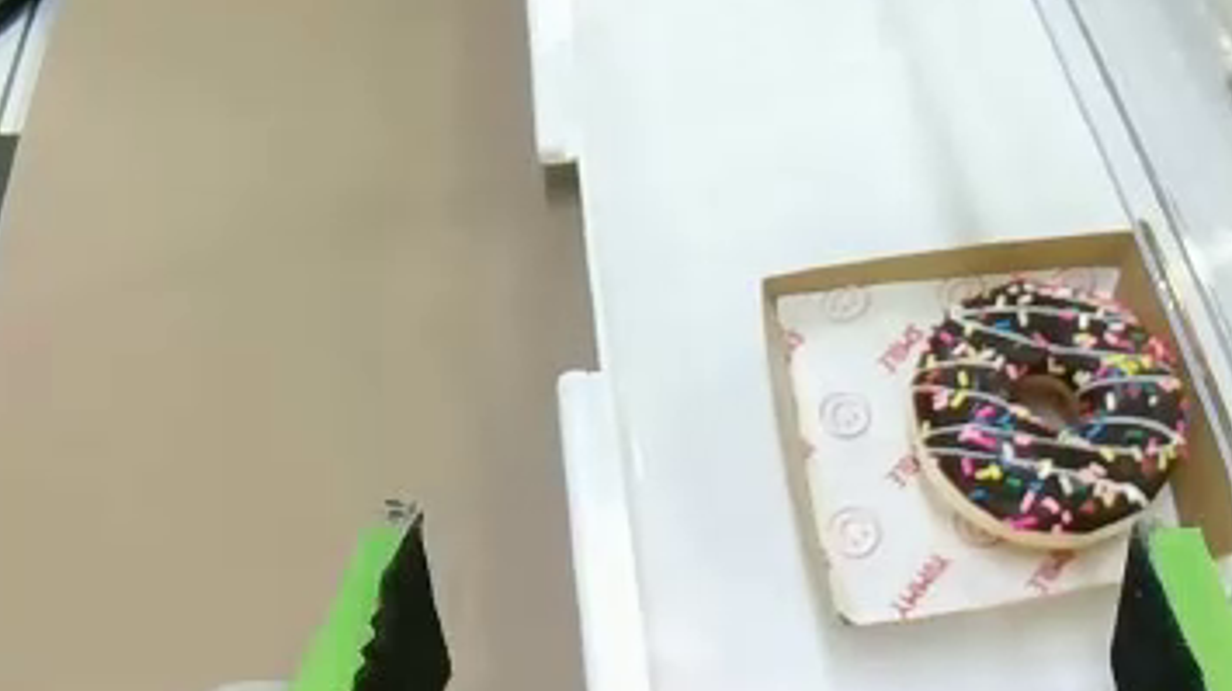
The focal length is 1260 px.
For someone behind the camera facing the same way, is the sprinkled donut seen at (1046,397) on their left-hand side?
Answer: No.
After spinning the image half a turn, is the sprinkled donut on the left-hand side?
Answer: Yes.
If you stood in front of the camera looking at it, would the cardboard box seen at (900,553) be on your left?
Answer: Yes.
